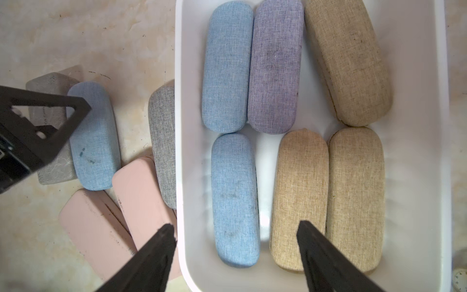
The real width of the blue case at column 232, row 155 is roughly six centimetres.
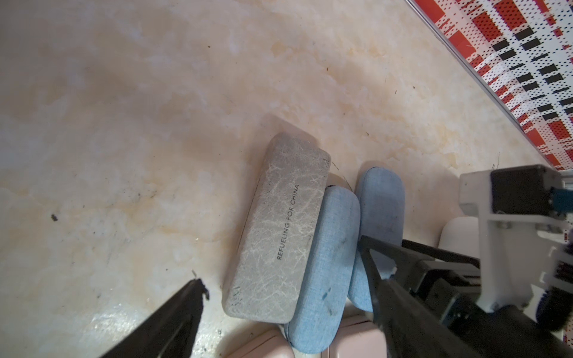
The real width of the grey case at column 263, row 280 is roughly seven centimetres.
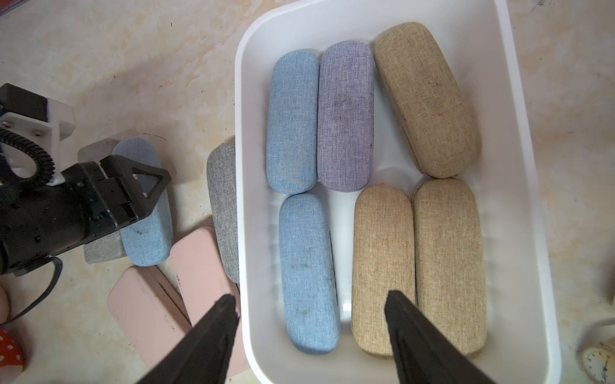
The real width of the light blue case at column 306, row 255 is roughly six centimetres.
